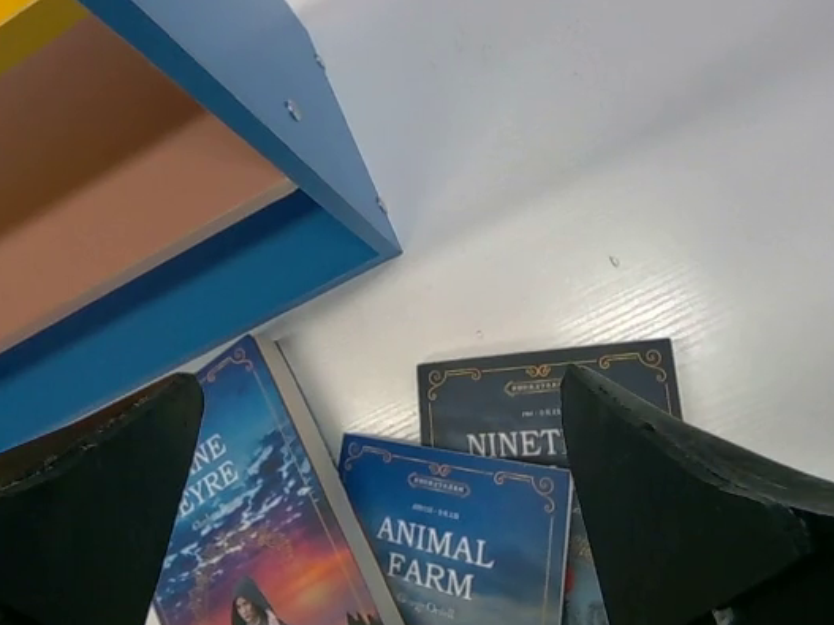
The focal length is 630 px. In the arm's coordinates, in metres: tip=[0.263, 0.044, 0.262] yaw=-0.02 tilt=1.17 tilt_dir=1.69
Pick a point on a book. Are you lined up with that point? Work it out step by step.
Book: pixel (466, 530)
Where the gripper would land if lowered straight down: (516, 439)
Error right in the image ≈ -0.030 m
Error up in the image ≈ -0.049 m
Image right, in the arm's axes = (cos(yaw), sin(yaw)) = (cos(-0.02), sin(-0.02)) = (1.000, -0.020)
Image up, in the arm's axes = (-sin(yaw), cos(yaw)) = (0.020, 1.000)
Move = error right × image right + error up × image up = -0.030 × (1.000, -0.020) + (-0.049) × (0.020, 1.000) = (-0.031, -0.048) m
New position = tip + move = (0.263, 0.044) + (-0.031, -0.048) = (0.232, -0.004) m
Length of the move = √((-0.031)² + (-0.048)²) = 0.057 m
Lined up (within 0.02 m)? 0.057 ≥ 0.02, so no
